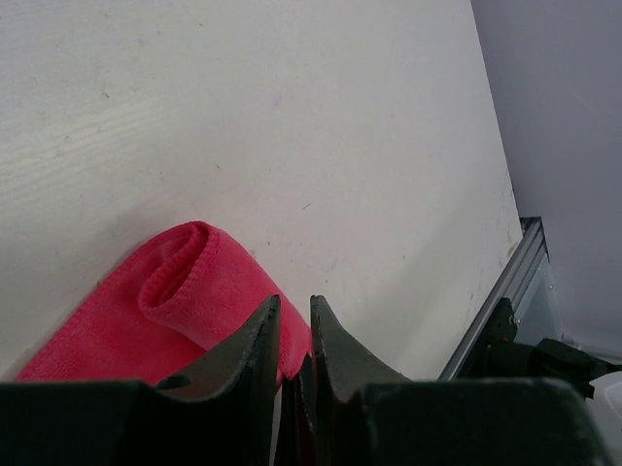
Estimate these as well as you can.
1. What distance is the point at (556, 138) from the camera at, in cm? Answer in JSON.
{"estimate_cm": 57.3}
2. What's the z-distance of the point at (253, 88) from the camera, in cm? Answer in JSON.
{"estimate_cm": 27.2}
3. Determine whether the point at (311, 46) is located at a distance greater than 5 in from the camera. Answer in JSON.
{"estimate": true}
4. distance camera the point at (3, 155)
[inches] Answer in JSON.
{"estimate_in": 7.0}
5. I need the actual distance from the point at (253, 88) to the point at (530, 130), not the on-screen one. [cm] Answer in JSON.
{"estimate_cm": 49.8}
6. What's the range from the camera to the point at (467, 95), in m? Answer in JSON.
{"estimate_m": 0.497}
